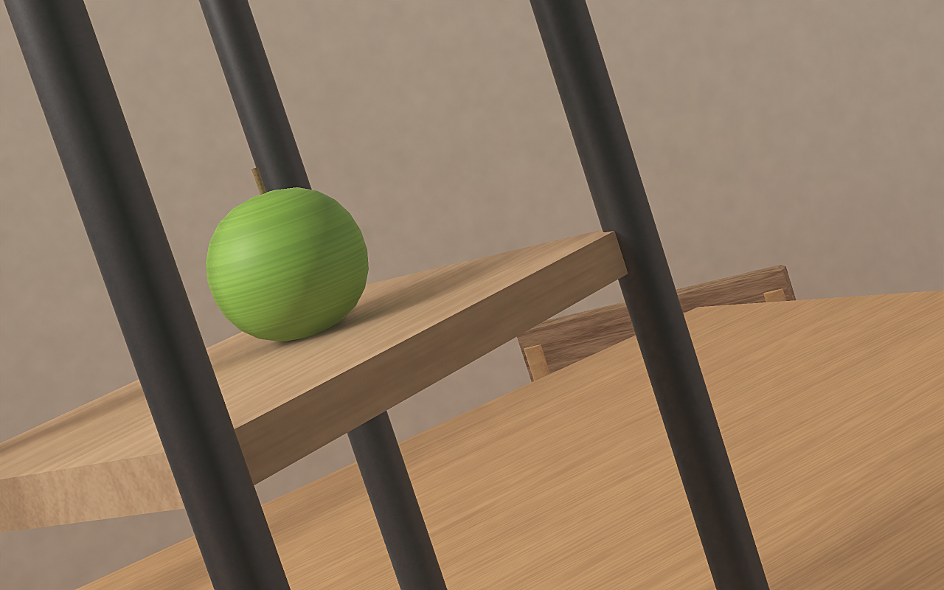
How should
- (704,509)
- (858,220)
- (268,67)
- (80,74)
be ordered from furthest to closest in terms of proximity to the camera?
(858,220)
(268,67)
(704,509)
(80,74)

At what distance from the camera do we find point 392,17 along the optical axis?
3966 millimetres

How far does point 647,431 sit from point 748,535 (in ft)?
2.151

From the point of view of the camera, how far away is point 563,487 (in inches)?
49.96

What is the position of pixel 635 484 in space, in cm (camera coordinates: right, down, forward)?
(11.4, 13.2, 121.4)

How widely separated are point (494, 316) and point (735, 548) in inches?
6.18

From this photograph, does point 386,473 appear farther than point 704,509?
Yes

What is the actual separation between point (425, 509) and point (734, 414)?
0.807 ft

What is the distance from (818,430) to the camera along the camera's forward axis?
3.932ft

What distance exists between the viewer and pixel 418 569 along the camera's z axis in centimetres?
79.8

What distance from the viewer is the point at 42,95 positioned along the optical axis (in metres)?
0.478

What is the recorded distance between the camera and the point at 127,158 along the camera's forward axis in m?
0.482

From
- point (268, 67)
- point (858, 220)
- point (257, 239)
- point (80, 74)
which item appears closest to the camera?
point (80, 74)

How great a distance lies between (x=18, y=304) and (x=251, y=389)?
328.4 centimetres

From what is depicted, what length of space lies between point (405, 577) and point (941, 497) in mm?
347

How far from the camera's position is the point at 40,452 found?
59.0 cm

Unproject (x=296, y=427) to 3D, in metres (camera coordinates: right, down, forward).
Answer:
(-0.053, 0.040, 0.529)

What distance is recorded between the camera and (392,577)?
118.1 centimetres

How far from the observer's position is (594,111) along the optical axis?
66.9cm

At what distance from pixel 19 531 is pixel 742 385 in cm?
267.1

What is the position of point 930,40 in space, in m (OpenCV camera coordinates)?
(1.155, -0.640, 4.393)

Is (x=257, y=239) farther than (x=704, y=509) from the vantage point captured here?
No

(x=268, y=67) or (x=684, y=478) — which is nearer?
(x=684, y=478)
